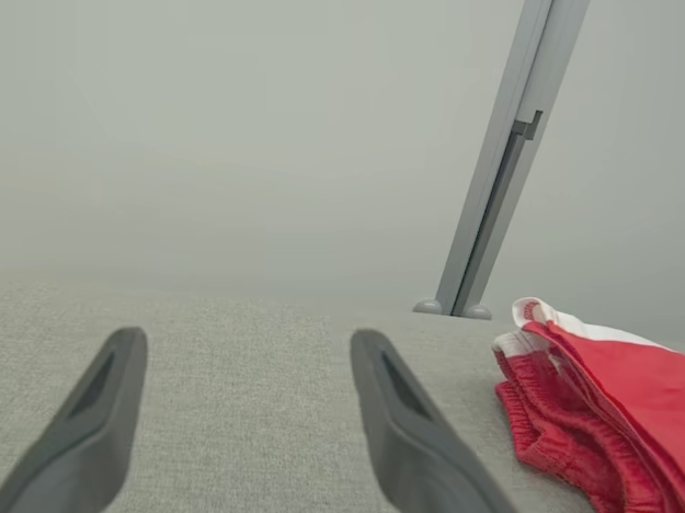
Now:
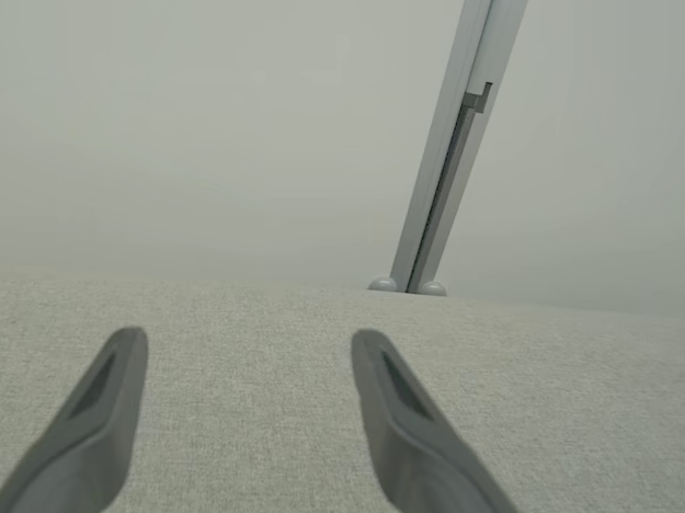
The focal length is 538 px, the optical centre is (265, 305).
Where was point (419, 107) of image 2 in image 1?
[469, 133]
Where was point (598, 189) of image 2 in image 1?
[649, 214]
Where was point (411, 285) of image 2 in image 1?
[456, 308]
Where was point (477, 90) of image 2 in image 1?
[527, 118]
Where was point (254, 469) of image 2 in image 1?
[324, 480]
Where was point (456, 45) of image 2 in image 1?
[507, 73]
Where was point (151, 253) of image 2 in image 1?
[202, 270]
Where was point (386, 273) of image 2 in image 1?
[431, 296]
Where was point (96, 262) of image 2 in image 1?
[150, 278]
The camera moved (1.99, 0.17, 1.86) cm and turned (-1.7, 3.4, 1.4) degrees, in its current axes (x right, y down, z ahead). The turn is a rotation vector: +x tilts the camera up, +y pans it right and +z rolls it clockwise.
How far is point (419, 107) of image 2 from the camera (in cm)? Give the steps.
Same point in image 1: (469, 133)
Lens distortion: small
With the camera's turn undone = (469, 133) rotated by (1.7, -3.4, -1.4) degrees = (431, 114)
Disparity in x = 431 - 419 = 12 px
Pixels from centre = 431 - 265 = 166 px
Depth = (focal length * move right - pixels from centre * move ahead) / disparity = (538 * 1.99 - 166 * 1.86) / 12 = (1070.62 - 308.76) / 12 = 761.86 / 12 = 63.5 cm
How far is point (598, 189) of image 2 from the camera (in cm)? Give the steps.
Same point in image 1: (649, 214)
Lens distortion: small
With the camera's turn undone = (649, 214) rotated by (1.7, -3.4, -1.4) degrees = (602, 193)
Disparity in x = 602 - 598 = 4 px, too small to triangulate
Depth by eye: about 69.3 cm
